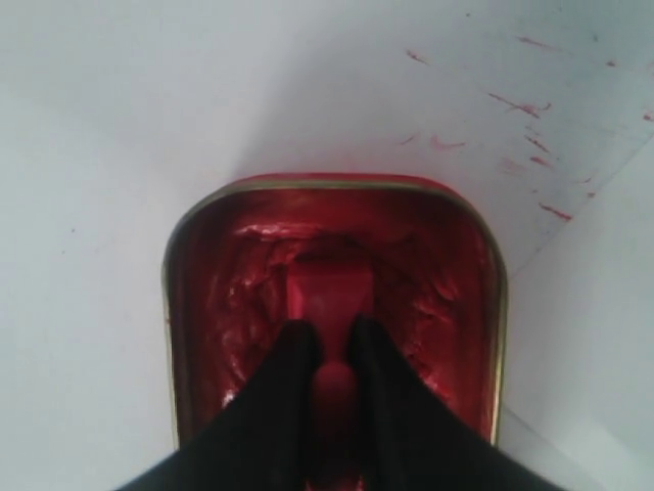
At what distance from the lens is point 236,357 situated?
145 mm

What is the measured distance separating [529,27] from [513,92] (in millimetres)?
16

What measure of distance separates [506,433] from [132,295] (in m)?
0.12

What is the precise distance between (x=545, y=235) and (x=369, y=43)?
0.07 m

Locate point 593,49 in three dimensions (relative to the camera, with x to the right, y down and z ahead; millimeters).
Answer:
(66, -43, 126)

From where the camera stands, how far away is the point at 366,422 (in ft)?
0.30

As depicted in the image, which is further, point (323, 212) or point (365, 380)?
point (323, 212)

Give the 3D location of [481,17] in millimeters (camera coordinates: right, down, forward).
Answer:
(39, -51, 126)

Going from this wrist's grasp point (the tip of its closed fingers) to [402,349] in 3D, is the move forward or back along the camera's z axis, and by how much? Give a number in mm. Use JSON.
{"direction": "forward", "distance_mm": 22}

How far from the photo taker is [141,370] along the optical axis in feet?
0.51

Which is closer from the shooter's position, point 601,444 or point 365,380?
point 365,380

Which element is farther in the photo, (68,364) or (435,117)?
(68,364)

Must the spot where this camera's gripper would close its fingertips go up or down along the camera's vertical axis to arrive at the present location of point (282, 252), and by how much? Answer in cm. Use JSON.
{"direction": "up", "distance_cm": 2.4}

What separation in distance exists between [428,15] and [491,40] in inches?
0.66

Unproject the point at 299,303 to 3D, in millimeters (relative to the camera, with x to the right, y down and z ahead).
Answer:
(-6, 18, 115)

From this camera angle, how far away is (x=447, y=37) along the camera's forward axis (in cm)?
12.8

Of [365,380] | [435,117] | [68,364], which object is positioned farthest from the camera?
[68,364]

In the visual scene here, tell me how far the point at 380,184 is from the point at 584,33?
0.06 meters

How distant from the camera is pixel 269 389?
0.278ft

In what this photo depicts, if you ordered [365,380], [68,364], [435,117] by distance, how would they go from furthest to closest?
[68,364]
[435,117]
[365,380]

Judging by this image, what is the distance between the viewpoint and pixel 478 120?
0.431ft

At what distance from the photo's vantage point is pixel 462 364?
0.14 meters

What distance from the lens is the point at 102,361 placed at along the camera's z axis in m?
0.16

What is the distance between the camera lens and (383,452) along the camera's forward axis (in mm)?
70

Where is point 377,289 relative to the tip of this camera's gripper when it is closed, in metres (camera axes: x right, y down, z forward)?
(0.013, -0.013, 0.020)

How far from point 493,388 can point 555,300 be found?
1.18 inches

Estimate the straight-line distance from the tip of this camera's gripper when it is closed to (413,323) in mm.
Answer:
32
